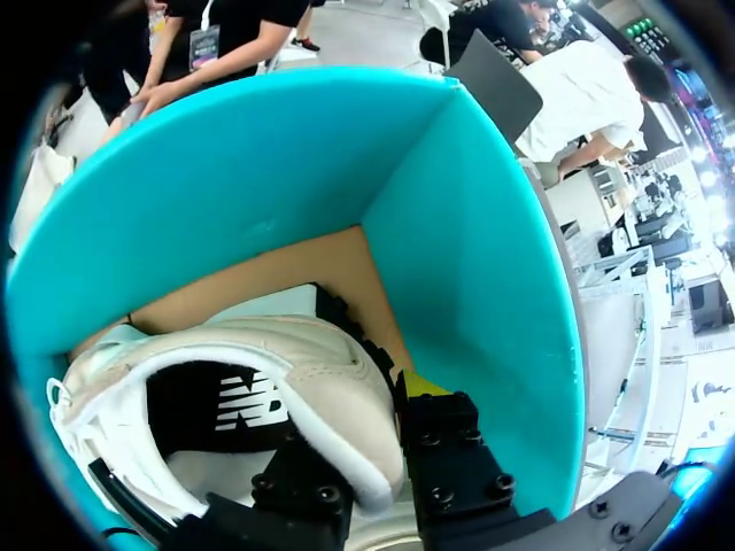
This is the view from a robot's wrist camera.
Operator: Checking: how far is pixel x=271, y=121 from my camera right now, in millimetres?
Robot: 50 mm or so.
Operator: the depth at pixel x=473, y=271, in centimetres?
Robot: It's 9.2 cm away.
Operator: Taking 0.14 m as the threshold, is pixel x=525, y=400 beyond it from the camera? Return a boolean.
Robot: False
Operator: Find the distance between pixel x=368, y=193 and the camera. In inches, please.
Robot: Estimated at 5.1 in.
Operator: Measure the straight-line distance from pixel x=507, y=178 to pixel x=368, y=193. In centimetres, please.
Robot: Straight line: 8.4 cm.
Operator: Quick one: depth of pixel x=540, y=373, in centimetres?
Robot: It's about 7.4 cm away.
